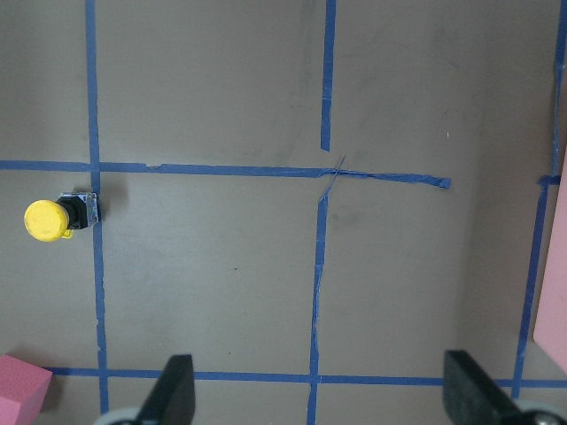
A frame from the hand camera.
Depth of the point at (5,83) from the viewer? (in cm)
42.5 centimeters

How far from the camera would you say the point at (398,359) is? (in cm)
47.3 centimeters

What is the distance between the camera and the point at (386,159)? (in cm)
43.8 centimeters

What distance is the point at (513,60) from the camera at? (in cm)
42.3 centimeters

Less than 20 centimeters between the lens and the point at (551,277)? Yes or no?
No

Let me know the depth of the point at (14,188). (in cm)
44.3 centimeters

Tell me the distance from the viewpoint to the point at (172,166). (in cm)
43.8 centimeters

